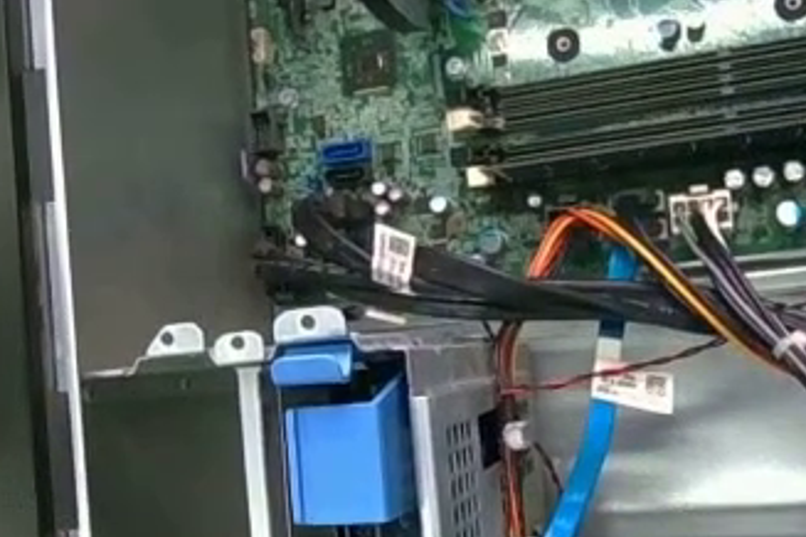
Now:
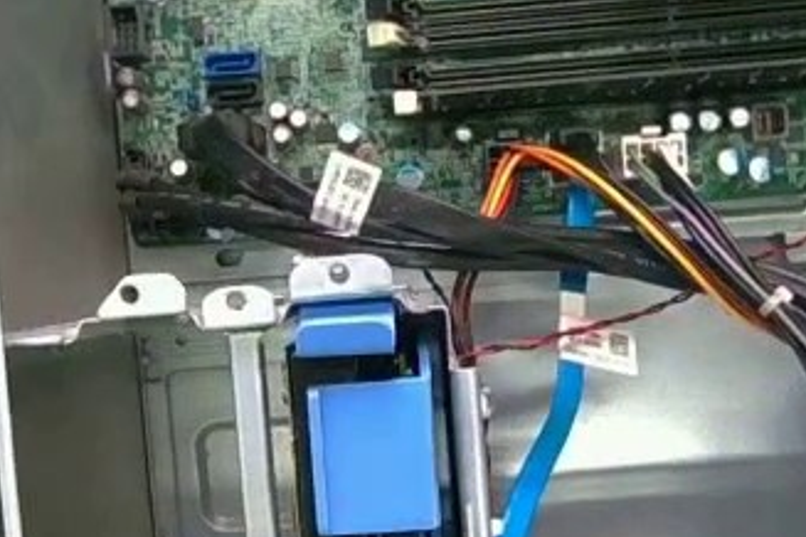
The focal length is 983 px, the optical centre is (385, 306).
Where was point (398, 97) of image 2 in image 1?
[470, 172]
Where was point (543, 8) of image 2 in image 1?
[607, 84]
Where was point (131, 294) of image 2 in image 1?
[168, 338]
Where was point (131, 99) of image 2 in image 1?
[265, 186]
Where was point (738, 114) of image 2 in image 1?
[792, 168]
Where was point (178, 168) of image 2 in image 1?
[300, 240]
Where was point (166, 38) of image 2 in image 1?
[297, 133]
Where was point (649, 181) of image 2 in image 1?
[687, 235]
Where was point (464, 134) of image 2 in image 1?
[534, 200]
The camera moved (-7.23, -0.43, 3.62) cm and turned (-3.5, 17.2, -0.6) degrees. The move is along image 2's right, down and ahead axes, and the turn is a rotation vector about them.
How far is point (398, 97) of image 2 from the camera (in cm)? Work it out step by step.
Same point in image 1: (470, 172)
Lens distortion: small
With the camera's turn undone = (470, 172) rotated by (3.5, -17.2, 0.6) degrees = (172, 106)
Shift in x = 172 - 398 = -226 px
Pixels from centre = 172 - 385 = -213 px
Depth = (focal length * move right - pixels from centre * move ahead) / shift = (983 * (-7.23) - (-213) * 3.62) / (-226) = (-7107.09 - (-771.06)) / (-226) = -6336.03 / (-226) = 28.0 cm
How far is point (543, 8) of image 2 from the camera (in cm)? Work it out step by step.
Same point in image 1: (607, 84)
Lens distortion: small
With the camera's turn undone = (607, 84) rotated by (3.5, -17.2, 0.6) degrees = (312, 26)
Shift in x = 312 - 543 = -231 px
Pixels from centre = 312 - 385 = -73 px
Depth = (focal length * move right - pixels from centre * move ahead) / shift = (983 * (-7.23) - (-73) * 3.62) / (-231) = (-7107.09 - (-264.26)) / (-231) = -6842.83 / (-231) = 29.6 cm
